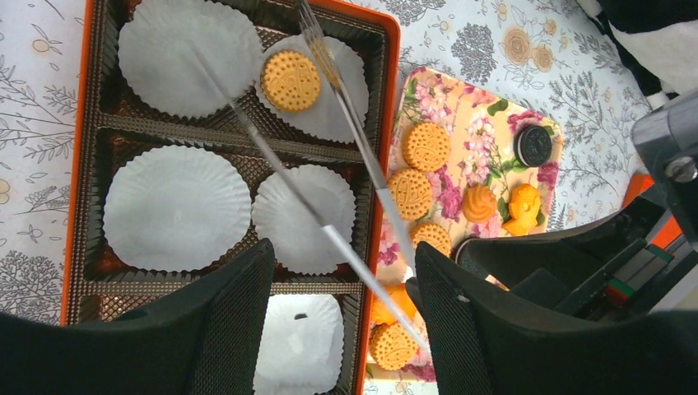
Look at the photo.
> Is the black cookie at pixel x=532, y=140 left or right of the robot hand?
Right.
> What's the lateral misalignment of the tray at pixel x=124, y=127 relative to the jaws in centimetres?
14.9 centimetres left.
> what's the side-to-side gap from the fingers to the round tan cookie at pixel x=289, y=74
Measure in centimetres.
4.7 centimetres left.
> Determine the axial distance between the fingertips and the black cookie at pixel x=532, y=140. Measure in centimetres.
21.7 centimetres.
> How far forward, along the gripper's axis, is the round tan cookie at pixel x=289, y=74 from the tips of the jaws in centimetres?
17.7 centimetres.
> Determine the axial distance between the fingertips and the tray at pixel x=124, y=127. Measure in centimetres.
10.6 centimetres.
